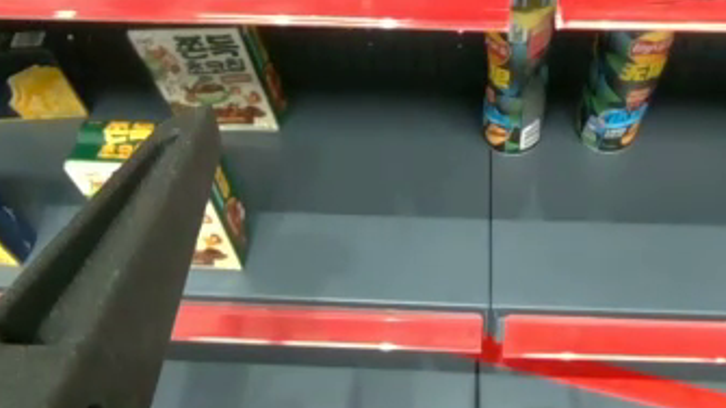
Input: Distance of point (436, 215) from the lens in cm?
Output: Around 71cm
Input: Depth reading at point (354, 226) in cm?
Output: Around 72cm
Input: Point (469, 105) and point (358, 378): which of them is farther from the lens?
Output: Point (358, 378)
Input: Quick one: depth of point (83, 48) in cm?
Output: Around 82cm
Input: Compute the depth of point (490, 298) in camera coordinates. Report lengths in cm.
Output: Around 66cm
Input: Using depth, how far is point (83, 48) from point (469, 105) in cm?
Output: Around 44cm
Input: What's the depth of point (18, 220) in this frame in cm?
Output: Around 74cm
